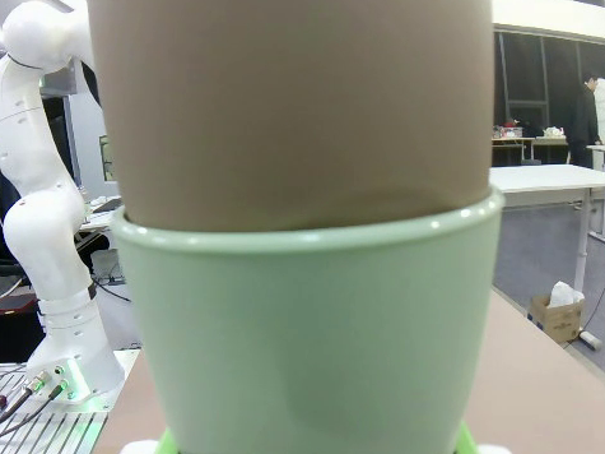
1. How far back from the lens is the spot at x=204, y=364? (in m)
Around 0.072 m.
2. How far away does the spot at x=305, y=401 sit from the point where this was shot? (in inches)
Around 2.8 in.
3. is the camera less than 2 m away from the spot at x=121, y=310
No.
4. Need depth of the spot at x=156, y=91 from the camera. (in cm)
Around 6.4 cm.
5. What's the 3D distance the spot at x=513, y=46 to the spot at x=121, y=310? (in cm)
Around 657.4 cm.
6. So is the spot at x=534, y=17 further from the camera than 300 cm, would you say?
Yes.
